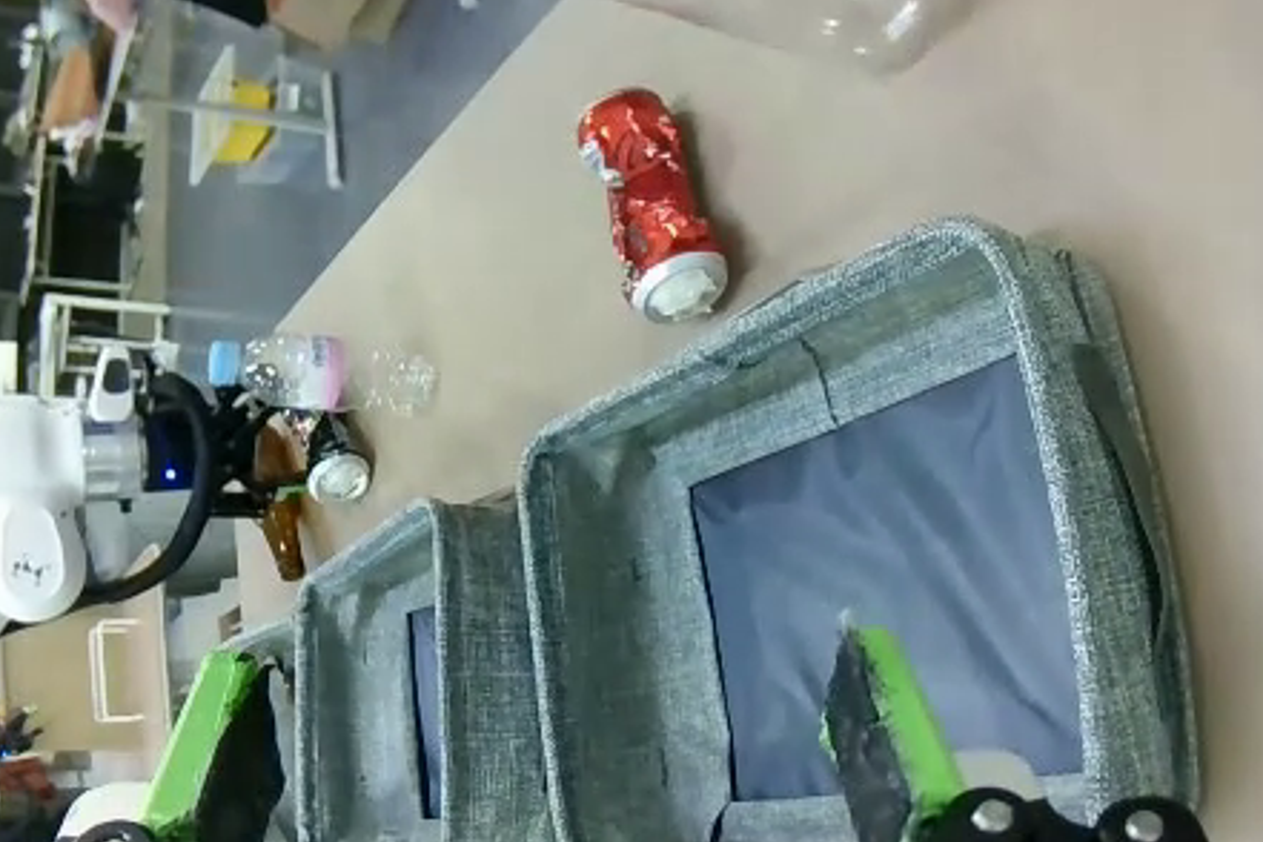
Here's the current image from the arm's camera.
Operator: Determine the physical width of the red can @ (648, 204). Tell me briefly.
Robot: Around 0.048 meters across.
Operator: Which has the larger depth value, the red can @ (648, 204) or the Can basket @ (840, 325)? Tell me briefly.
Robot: That would be the red can.
